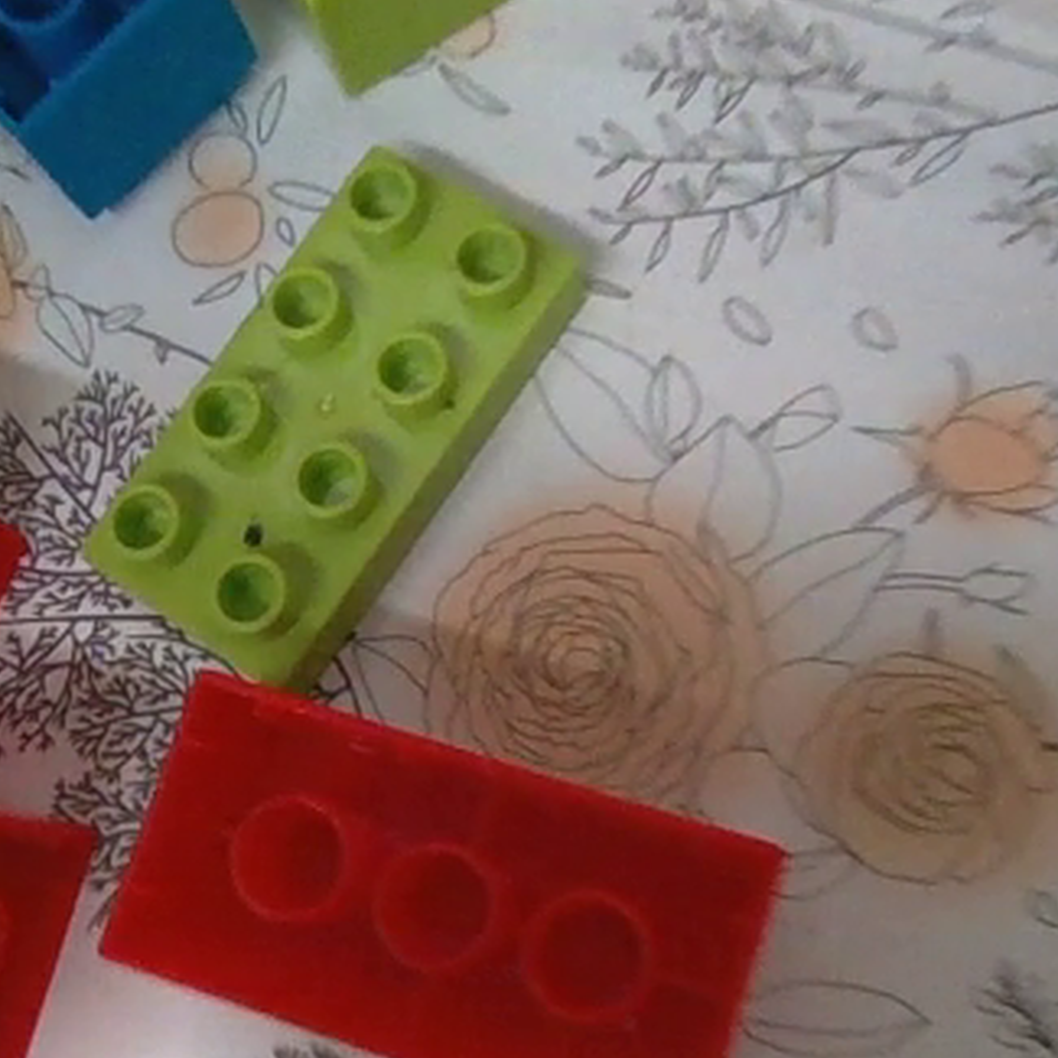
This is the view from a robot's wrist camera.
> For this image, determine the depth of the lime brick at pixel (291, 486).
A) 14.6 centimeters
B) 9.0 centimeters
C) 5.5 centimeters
A
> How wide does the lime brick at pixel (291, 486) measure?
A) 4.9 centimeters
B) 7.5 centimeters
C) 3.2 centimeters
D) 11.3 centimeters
C
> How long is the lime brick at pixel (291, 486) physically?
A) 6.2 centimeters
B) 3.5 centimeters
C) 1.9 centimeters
A
